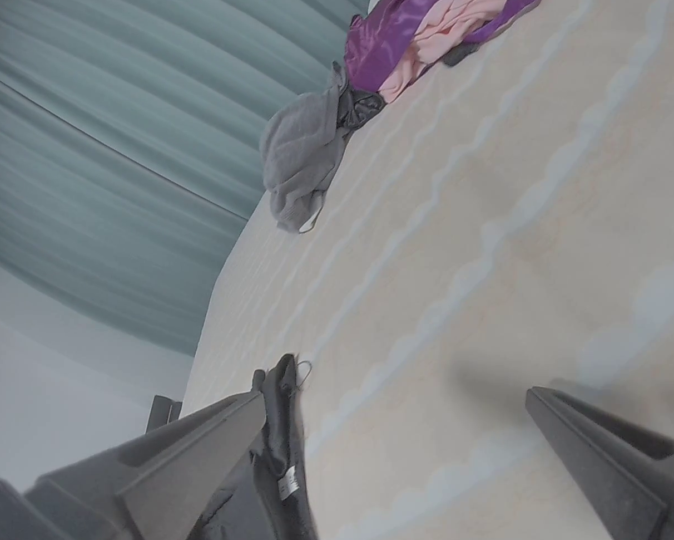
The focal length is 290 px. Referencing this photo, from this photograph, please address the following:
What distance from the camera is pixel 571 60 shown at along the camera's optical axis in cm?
11.4

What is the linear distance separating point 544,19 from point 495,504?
31.8cm

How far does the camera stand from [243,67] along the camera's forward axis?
124.2 cm

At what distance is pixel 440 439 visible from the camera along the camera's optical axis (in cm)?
11.6

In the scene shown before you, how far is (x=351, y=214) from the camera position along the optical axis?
0.31 metres

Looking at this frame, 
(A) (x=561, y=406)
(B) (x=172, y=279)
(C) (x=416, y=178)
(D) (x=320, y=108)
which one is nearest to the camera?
(A) (x=561, y=406)

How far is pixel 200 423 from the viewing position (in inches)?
2.76

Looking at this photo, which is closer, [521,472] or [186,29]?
[521,472]

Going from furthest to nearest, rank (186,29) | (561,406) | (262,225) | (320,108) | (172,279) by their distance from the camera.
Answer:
(172,279)
(186,29)
(262,225)
(320,108)
(561,406)

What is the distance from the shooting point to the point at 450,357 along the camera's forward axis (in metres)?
0.13

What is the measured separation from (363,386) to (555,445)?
5.05 inches

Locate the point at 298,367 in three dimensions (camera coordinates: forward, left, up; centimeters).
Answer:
(27.4, 3.8, -9.3)

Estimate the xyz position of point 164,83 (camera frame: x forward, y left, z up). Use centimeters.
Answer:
(123.8, 93.3, 93.0)

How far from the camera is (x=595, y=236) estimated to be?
0.09m

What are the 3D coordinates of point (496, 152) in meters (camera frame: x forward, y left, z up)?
(0.152, -0.097, 0.073)

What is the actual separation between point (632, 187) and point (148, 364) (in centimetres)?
297.1

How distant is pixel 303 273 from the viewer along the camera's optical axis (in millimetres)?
362

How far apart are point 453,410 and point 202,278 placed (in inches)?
86.29

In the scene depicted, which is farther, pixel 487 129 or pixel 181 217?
pixel 181 217

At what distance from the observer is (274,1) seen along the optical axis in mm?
1051

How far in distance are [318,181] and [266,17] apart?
1.29 metres

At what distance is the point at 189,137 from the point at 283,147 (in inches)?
53.24

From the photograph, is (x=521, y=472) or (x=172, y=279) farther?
(x=172, y=279)
